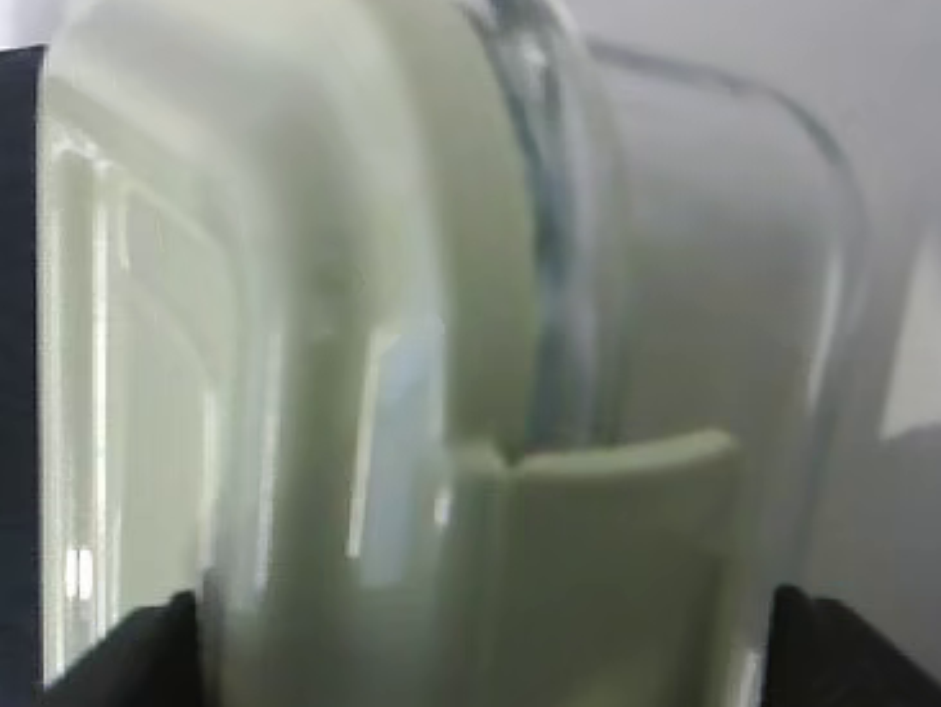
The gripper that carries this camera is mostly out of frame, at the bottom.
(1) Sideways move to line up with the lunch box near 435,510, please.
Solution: Left: 0.003 m
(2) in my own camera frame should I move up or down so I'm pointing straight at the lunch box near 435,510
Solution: Up
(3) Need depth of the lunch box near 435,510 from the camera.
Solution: 0.086 m
